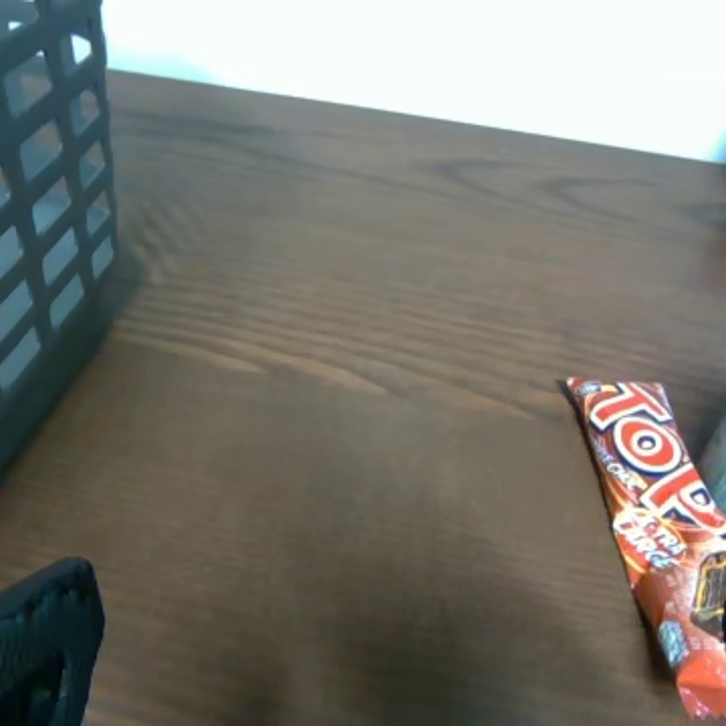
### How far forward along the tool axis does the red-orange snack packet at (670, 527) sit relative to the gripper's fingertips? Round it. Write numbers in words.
five inches

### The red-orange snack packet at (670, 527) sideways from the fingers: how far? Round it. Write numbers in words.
four inches to the right

